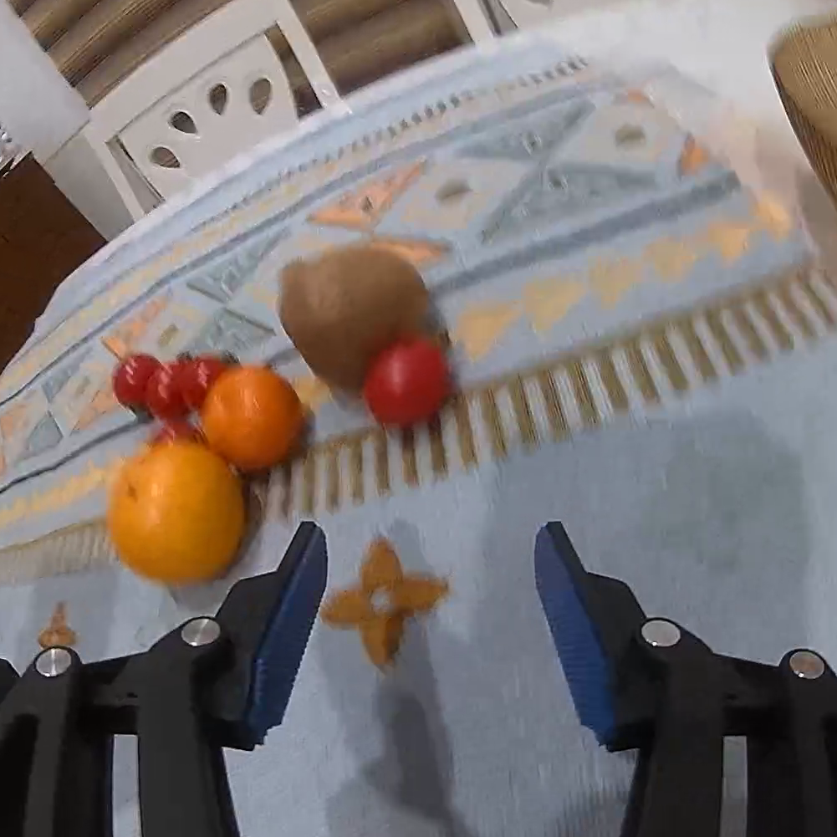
[request] What would you say the width of the red cherry tomato at x=406, y=388 is? Report lengths in cm. No need to be exact. Leave out the unit.
[reply] 3
[request] The red cherry tomato at x=406, y=388 to the tangerine at x=252, y=415, how far? Report lengths in cm. No need to be exact. Leave out the unit.
[reply] 6
[request] For this image, determine the depth of the red cherry tomato at x=406, y=388. Report lengths in cm. No need to be exact. Leave out the unit.
[reply] 17
